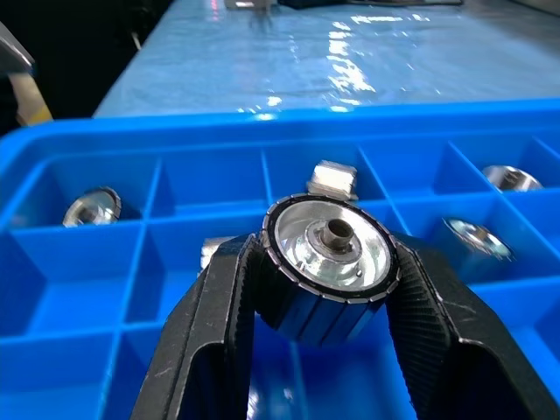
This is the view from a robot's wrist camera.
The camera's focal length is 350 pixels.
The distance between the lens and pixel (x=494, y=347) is 5.8 cm.
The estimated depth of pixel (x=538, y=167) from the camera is 19.1 cm.
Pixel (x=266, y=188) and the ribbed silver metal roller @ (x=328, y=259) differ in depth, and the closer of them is the ribbed silver metal roller @ (x=328, y=259).
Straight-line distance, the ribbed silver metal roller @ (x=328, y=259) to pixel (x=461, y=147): 14.8 cm.
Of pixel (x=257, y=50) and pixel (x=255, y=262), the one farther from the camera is pixel (x=257, y=50).
